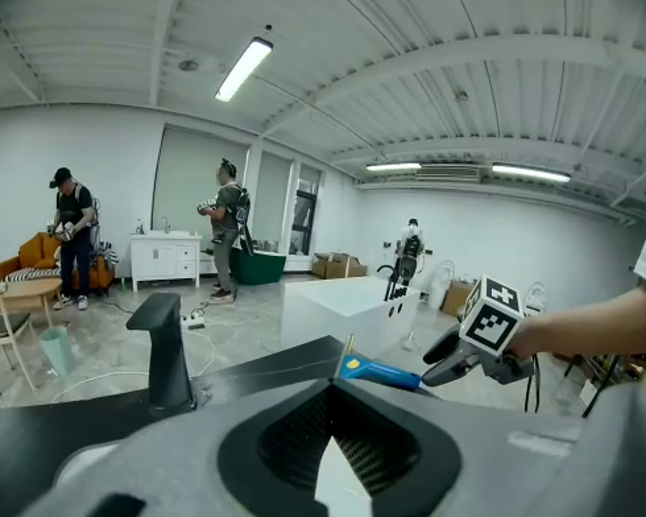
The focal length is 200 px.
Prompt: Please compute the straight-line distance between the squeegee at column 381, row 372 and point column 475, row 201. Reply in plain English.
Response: The direct distance between the squeegee at column 381, row 372 and point column 475, row 201 works out to 4.76 meters.

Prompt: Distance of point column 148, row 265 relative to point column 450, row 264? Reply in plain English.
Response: Point column 450, row 264 and point column 148, row 265 are 5.39 meters apart.

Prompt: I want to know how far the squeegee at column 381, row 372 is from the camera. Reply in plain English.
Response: The squeegee at column 381, row 372 is at a depth of 0.37 meters.

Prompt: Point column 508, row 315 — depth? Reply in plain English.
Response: In camera coordinates, point column 508, row 315 has a depth of 0.19 meters.

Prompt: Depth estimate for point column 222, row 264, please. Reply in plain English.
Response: The range from the camera to point column 222, row 264 is 2.49 meters.

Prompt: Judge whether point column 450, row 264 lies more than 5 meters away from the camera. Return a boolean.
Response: False

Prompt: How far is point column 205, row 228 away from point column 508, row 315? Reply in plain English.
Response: Point column 205, row 228 and point column 508, row 315 sit about 3.96 meters from each other.

